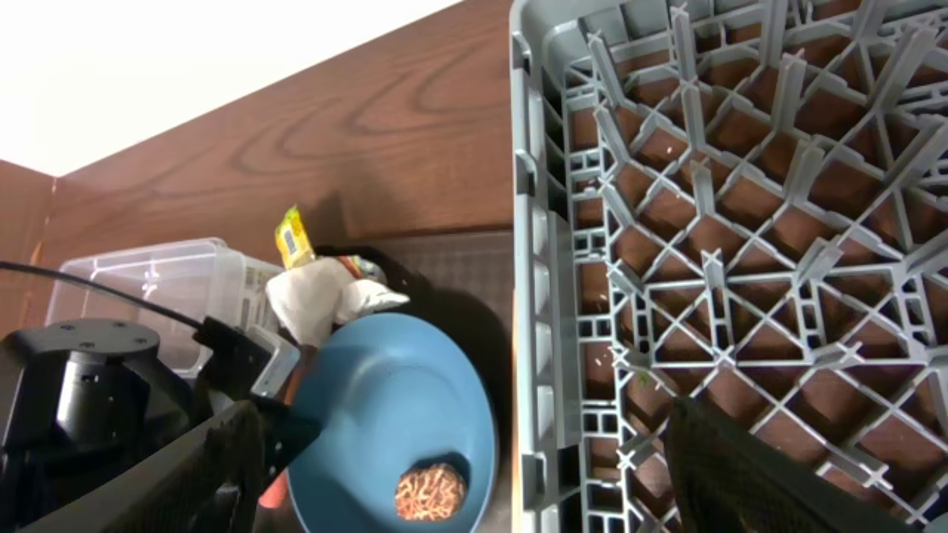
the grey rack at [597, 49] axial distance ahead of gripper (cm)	28.8
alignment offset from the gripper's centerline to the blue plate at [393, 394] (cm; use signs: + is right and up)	[-7.1, -21.6]
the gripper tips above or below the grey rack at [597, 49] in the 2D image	below
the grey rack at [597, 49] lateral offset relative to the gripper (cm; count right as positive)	8.6
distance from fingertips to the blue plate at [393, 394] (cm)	35.6
